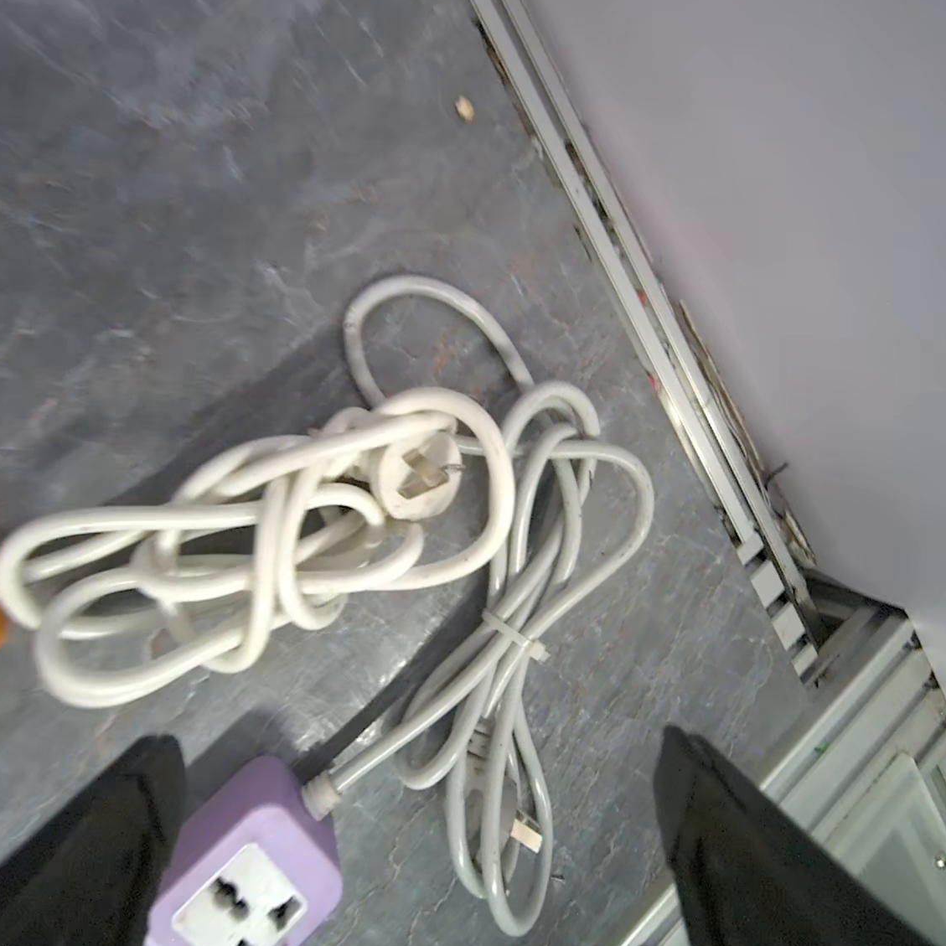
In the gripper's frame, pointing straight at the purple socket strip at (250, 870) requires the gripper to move down.
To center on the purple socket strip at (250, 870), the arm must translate left.
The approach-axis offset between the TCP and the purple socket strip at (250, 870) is 0.053m.
